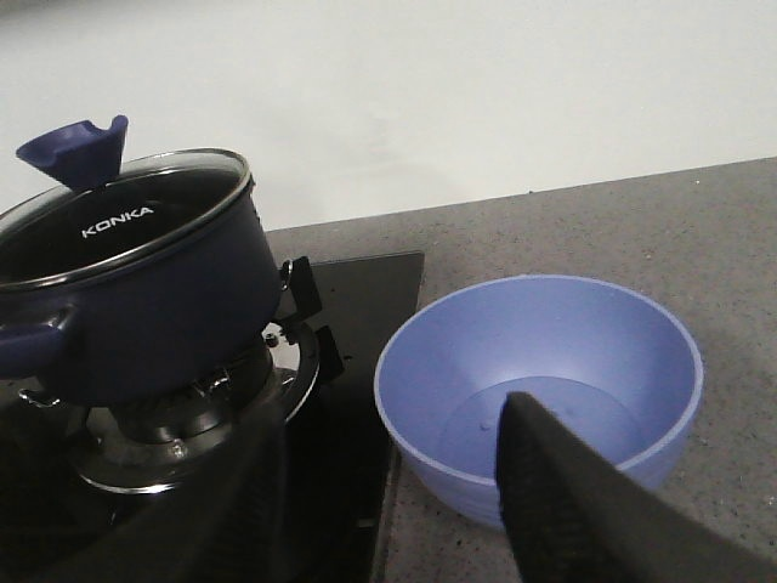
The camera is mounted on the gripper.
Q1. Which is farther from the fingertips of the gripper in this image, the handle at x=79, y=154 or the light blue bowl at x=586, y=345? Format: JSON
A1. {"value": "handle"}

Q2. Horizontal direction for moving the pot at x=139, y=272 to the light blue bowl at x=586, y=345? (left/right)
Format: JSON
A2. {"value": "right"}

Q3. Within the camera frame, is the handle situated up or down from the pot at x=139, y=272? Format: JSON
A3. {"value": "up"}

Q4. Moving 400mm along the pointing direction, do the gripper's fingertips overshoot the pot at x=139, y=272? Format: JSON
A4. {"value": true}

